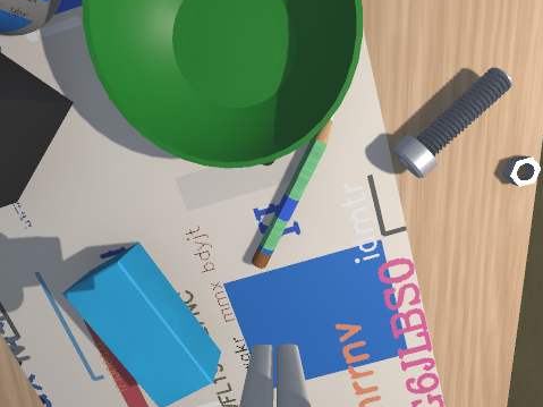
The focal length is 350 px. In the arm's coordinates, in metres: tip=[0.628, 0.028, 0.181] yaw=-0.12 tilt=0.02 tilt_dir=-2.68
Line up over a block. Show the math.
Block: pixel (146, 325)
Going straight down, the gripper lands at: (279, 235)
Gap right in the picture: about -0.078 m
Gap up in the picture: about -0.050 m
Picture right, in the arm's axes = (cos(yaw), sin(yaw)) = (cos(-0.12), sin(-0.12)) = (0.993, -0.120)
Picture up, in the arm's axes = (-sin(yaw), cos(yaw)) = (0.120, 0.993)
Move = gap right * picture right + gap up * picture up = -0.078 * (0.993, -0.120) + (-0.050) * (0.120, 0.993) = (-0.083, -0.040) m
Goal = tip + move = (0.628, 0.028) + (-0.083, -0.040) = (0.545, -0.012) m
Length of the move = sqrt((-0.083)^2 + (-0.040)^2) = 0.092 m
Lined up before the move (within 0.02 m)? 0.092 >= 0.02, so no
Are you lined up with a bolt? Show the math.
Bolt: pixel (451, 123)
Going straight down, the gripper lands at: (279, 235)
Gap right in the picture: about 0.095 m
Gap up in the picture: about 0.070 m
Picture right, in the arm's axes = (cos(yaw), sin(yaw)) = (cos(-0.12), sin(-0.12)) = (0.993, -0.120)
Picture up, in the arm's axes = (-sin(yaw), cos(yaw)) = (0.120, 0.993)
Move = gap right * picture right + gap up * picture up = 0.095 * (0.993, -0.120) + 0.070 * (0.120, 0.993) = (0.103, 0.058) m
Goal = tip + move = (0.628, 0.028) + (0.103, 0.058) = (0.731, 0.086) m
Length of the move = sqrt(0.103^2 + 0.058^2) = 0.118 m
Lined up (within 0.02 m)? 0.118 >= 0.02, so no
